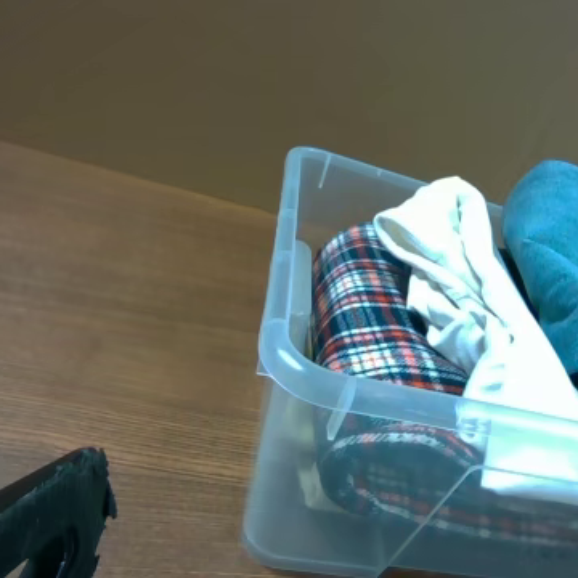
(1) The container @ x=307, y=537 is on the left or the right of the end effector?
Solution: left
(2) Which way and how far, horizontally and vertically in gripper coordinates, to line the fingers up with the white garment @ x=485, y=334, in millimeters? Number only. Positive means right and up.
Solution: (65, -73)
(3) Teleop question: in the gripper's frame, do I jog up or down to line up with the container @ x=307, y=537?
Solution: down
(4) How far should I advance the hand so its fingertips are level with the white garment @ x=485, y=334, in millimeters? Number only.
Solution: 172
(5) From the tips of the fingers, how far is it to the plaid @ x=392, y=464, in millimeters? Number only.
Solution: 120
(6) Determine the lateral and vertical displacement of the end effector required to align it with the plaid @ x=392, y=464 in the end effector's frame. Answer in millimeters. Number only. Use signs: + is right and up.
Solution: (12, -82)
